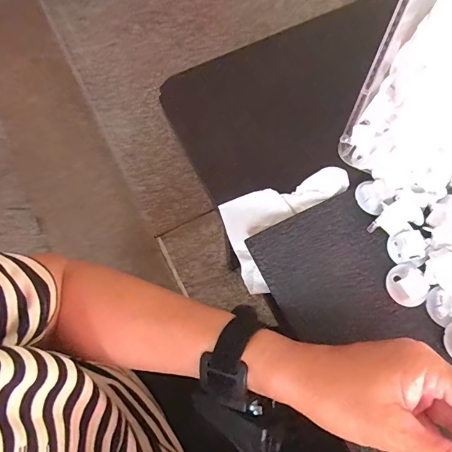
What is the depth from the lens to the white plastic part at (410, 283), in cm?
29.9
